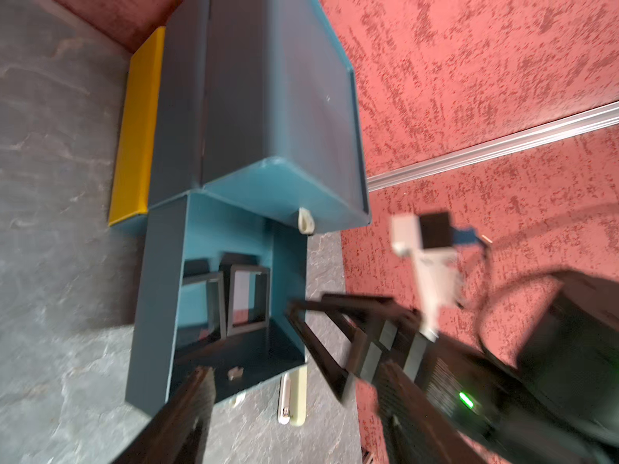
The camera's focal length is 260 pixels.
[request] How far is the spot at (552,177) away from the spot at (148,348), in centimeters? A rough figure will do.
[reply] ~86 cm
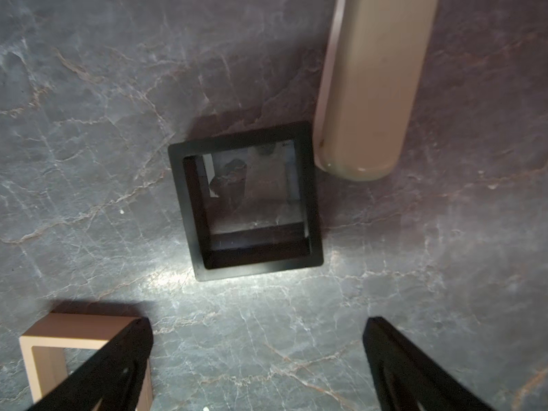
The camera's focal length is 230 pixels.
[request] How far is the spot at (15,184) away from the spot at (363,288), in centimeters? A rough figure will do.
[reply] ~22 cm
